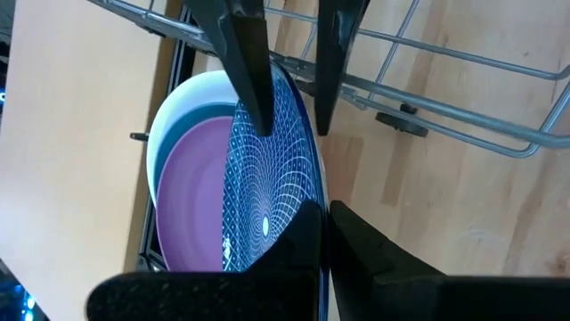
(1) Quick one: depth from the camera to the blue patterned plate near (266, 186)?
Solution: 0.164 meters
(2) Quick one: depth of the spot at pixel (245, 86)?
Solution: 0.121 meters
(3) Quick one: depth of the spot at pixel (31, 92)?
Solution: 0.757 meters
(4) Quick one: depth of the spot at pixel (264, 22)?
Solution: 0.133 meters
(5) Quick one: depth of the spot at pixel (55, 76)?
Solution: 0.680 meters
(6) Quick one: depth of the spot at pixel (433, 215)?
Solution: 0.252 meters
